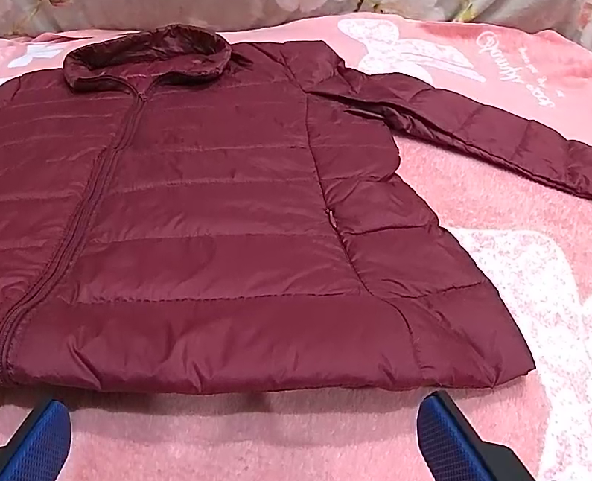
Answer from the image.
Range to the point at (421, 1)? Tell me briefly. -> Approximately 79 centimetres.
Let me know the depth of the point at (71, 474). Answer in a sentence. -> The depth is 17 centimetres.
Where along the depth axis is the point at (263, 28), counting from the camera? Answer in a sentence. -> It's roughly 80 centimetres from the lens.
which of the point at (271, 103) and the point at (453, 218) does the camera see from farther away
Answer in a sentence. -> The point at (271, 103) lies farther out.
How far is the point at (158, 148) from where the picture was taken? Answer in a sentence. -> It's about 39 centimetres away.
